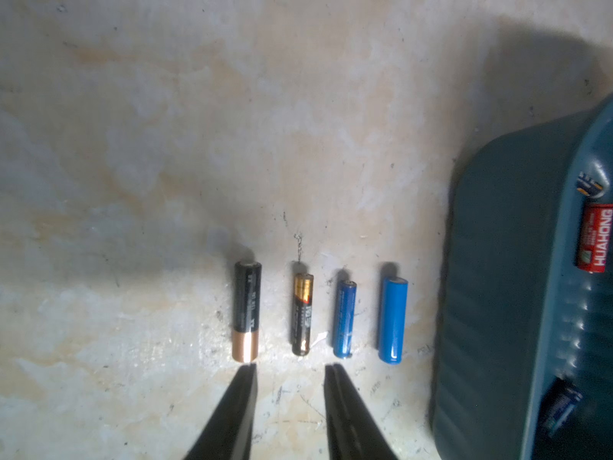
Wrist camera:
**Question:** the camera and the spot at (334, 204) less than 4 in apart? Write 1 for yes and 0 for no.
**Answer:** 0

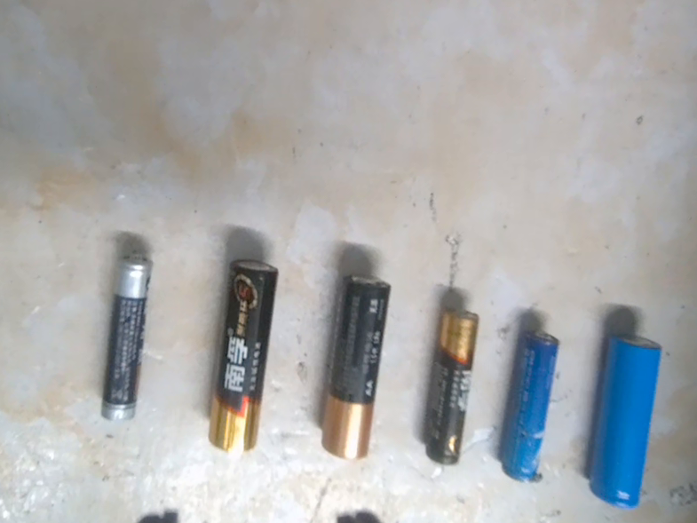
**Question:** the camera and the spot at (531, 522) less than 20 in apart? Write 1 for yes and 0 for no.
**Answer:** 1

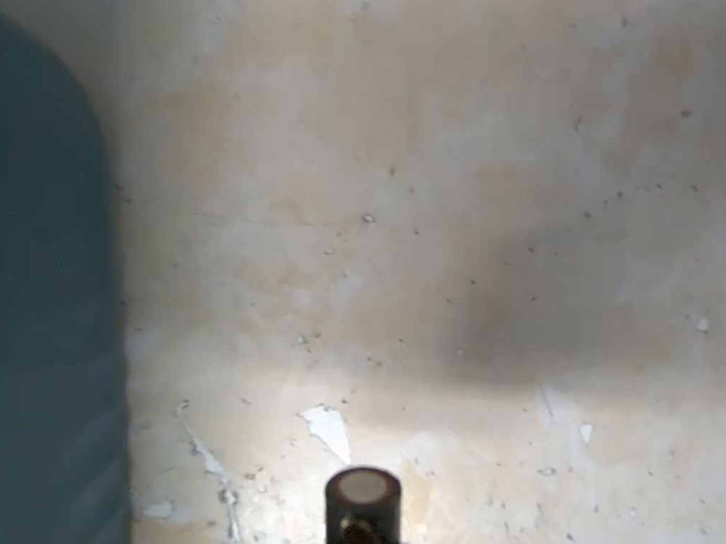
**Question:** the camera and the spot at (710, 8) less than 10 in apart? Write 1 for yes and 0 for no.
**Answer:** 1

